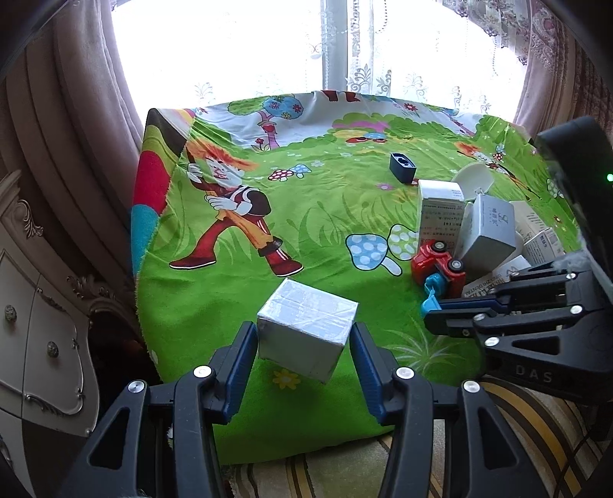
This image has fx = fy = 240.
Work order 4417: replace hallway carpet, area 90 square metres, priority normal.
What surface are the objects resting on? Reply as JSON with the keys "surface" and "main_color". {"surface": "cartoon-printed cloth", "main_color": "green"}
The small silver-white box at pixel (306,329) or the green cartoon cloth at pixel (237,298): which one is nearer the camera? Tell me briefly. The small silver-white box is nearer the lens.
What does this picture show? A robot gripper is in front of a green cartoon-patterned cloth, with a whitish box between its fingers and a second robot arm and a pile of small boxes and toys to the right.
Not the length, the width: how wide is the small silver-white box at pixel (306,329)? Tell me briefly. Maybe 4.4cm.
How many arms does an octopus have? An octopus has eight arms.
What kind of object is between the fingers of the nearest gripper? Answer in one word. Box
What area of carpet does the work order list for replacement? The work order lists 90 square metres of carpet.
